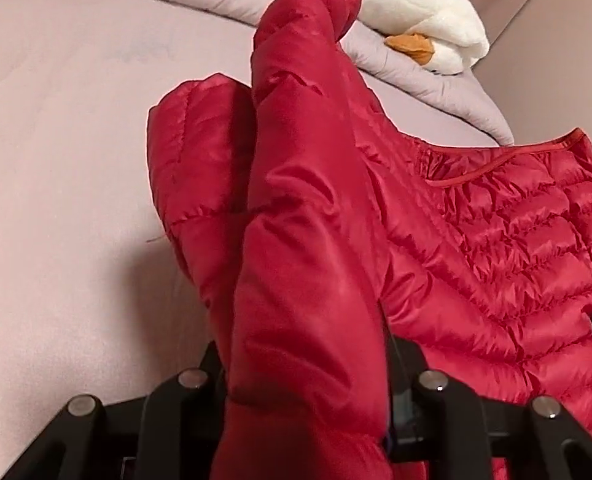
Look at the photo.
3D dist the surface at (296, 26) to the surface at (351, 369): 11 cm.
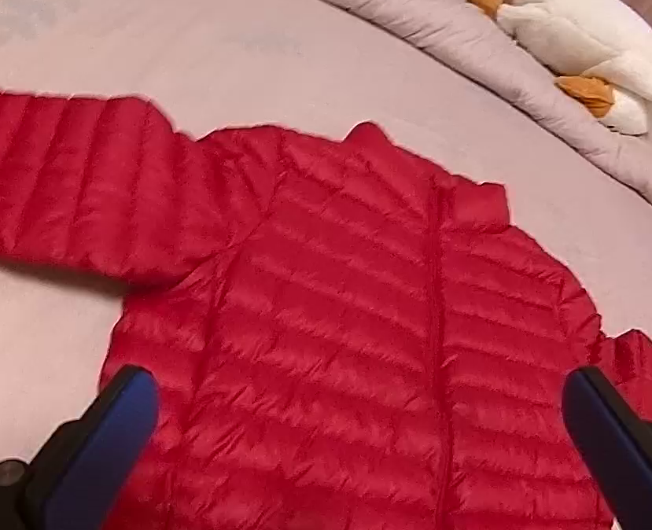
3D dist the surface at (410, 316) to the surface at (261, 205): 14 cm.
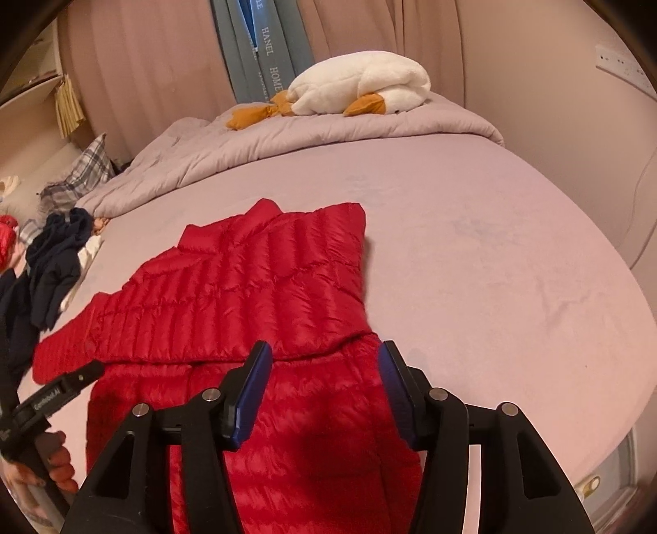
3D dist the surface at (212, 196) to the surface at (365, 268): 47 cm.
